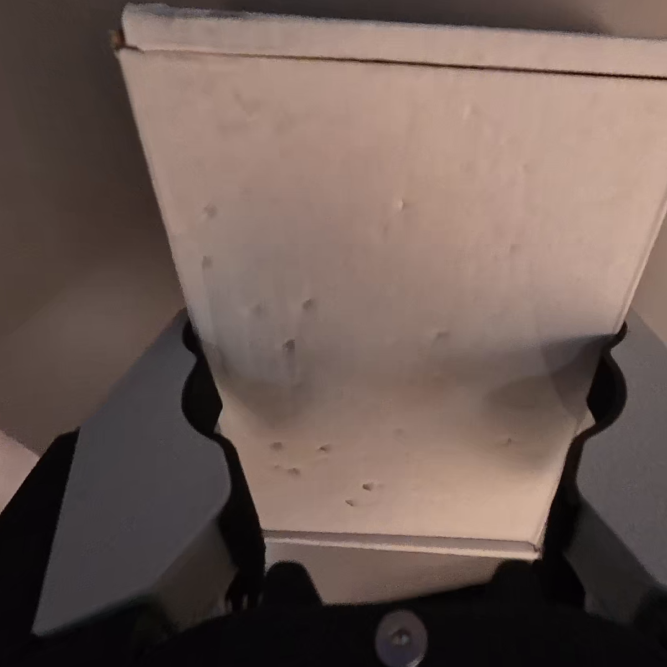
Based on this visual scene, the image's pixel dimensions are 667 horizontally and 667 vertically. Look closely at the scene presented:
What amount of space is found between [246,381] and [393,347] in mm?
40

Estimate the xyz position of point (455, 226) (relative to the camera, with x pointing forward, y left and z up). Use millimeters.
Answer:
(88, -26, 22)

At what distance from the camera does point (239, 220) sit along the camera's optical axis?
96 mm

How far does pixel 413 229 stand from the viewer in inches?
3.56

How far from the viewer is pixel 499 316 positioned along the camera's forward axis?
9.8 centimetres

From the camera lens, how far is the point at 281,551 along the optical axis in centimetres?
26.7

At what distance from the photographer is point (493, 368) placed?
0.350ft

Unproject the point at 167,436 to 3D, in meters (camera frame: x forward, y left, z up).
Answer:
(0.088, 0.028, -0.018)

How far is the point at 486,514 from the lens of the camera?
0.139 meters

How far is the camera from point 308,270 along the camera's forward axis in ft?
0.328

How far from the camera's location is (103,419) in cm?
9.4

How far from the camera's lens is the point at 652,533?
0.058 meters

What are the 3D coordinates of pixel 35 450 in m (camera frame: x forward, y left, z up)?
(0.248, 0.140, -0.056)
